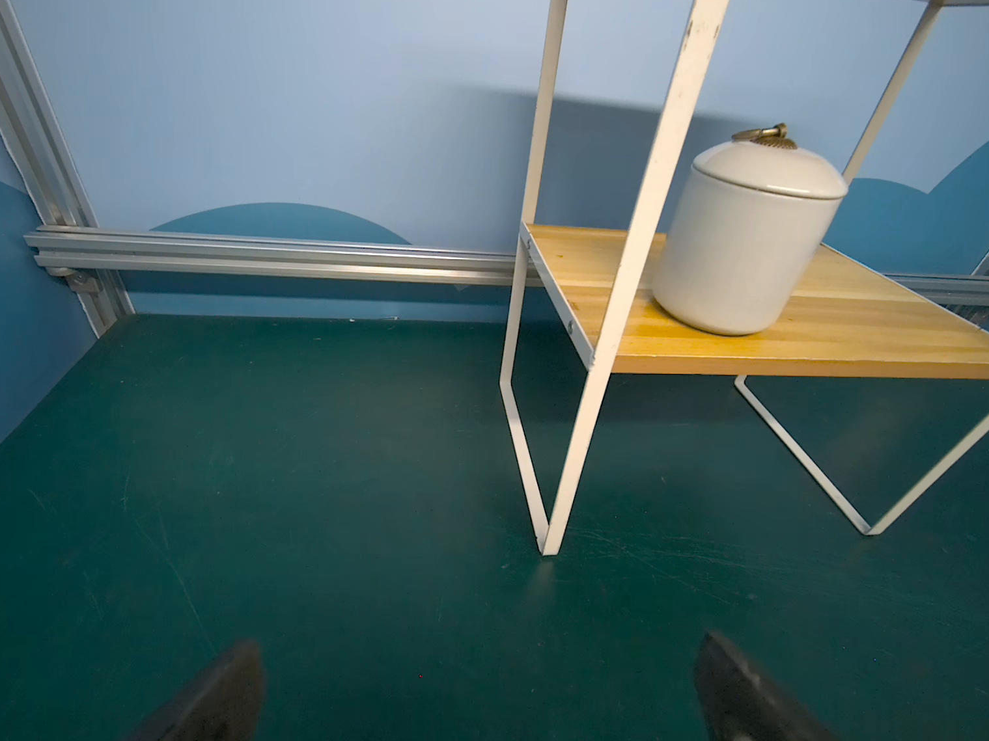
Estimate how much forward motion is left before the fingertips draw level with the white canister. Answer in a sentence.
In the gripper's forward direction, the gap from the tips to the white canister measures 16.1 centimetres.

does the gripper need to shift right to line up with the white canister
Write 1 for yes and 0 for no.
1

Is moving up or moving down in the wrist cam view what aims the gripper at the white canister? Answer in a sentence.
From the wrist cam's viewpoint, getting the tool on the white canister means going up.

